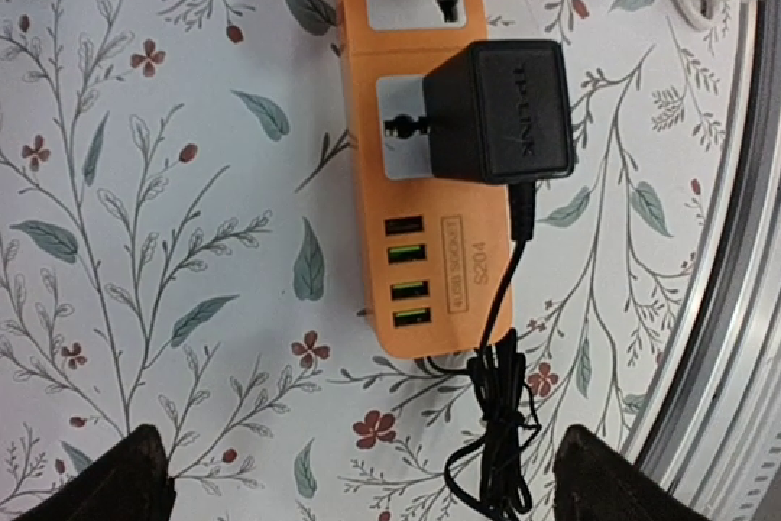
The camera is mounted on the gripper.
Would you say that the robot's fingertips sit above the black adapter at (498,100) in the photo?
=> No.
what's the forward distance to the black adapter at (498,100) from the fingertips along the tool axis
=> 1.9 inches.
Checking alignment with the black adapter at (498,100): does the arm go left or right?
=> Right.
